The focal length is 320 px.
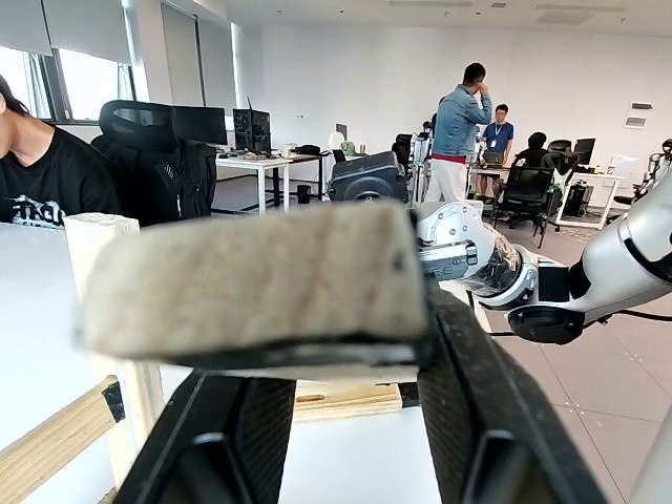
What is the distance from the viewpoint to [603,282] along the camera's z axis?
0.28m

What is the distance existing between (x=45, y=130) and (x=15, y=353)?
30.36 inches

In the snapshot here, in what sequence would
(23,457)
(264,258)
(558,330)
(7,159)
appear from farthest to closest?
(7,159), (558,330), (23,457), (264,258)

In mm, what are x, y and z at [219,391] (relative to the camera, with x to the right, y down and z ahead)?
(-24, 23, 61)

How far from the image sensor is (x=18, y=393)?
12.83 inches

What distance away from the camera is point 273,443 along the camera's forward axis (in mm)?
70

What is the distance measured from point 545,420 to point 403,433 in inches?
11.68

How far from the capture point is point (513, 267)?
0.989 feet

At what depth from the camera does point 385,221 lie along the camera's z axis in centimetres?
6.1

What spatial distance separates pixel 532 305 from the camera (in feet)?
1.03

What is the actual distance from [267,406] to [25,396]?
0.42 metres

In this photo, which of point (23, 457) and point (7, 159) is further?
point (7, 159)

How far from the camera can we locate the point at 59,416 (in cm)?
16.3

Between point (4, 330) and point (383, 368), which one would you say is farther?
point (4, 330)

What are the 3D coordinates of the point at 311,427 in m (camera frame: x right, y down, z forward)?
(-0.032, 0.152, 0.310)

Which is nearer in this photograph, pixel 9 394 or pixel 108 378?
pixel 108 378

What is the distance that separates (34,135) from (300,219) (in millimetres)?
1161

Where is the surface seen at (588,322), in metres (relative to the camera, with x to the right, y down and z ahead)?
(0.241, 0.050, 0.314)

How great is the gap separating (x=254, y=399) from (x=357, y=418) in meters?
0.29

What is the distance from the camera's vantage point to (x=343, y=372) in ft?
0.22

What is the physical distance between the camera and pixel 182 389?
0.06m

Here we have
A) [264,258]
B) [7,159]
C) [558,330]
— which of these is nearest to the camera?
[264,258]

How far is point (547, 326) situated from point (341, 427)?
8.90 inches
